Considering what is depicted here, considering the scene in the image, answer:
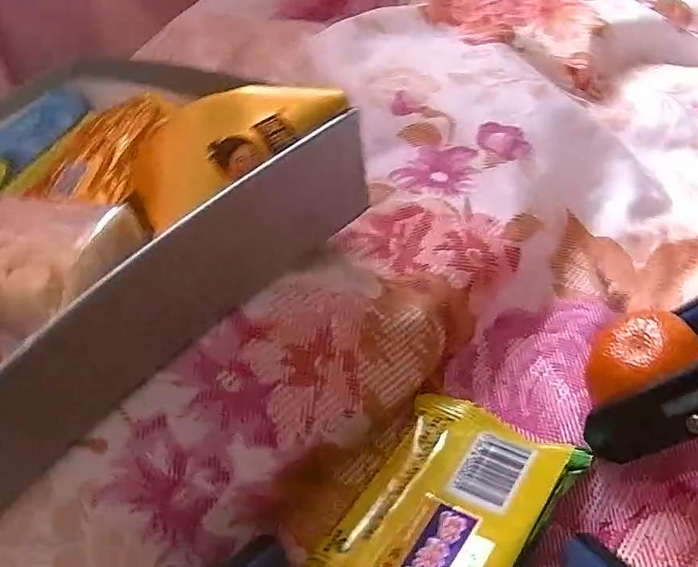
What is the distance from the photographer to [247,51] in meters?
0.290

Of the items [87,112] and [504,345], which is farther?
[87,112]

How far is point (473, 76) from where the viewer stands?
0.833ft

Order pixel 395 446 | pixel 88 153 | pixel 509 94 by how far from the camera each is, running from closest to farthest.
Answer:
1. pixel 395 446
2. pixel 88 153
3. pixel 509 94

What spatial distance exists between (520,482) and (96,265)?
0.122m

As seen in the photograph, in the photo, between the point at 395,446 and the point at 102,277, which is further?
the point at 395,446

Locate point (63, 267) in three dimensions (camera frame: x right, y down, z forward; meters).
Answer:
(-0.071, -0.007, 0.134)

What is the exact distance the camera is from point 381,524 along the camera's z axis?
13.9 cm

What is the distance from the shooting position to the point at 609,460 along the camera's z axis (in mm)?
145

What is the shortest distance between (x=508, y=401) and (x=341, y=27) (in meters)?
0.231

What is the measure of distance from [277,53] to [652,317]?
22.4 centimetres

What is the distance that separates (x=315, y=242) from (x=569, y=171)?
12.2 centimetres

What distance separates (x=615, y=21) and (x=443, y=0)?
138 mm

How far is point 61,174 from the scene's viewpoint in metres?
0.184

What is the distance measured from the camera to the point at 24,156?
0.280 m

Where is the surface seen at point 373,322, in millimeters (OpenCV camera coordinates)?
(7, 12, 177)

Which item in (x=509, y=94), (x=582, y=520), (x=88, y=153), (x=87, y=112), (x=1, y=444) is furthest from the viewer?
(x=87, y=112)

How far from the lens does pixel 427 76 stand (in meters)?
0.257

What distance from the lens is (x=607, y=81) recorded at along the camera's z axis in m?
0.308

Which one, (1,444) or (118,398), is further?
(118,398)

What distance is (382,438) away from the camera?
166 millimetres

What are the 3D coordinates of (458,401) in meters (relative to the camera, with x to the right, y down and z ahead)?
(0.032, 0.035, 0.168)
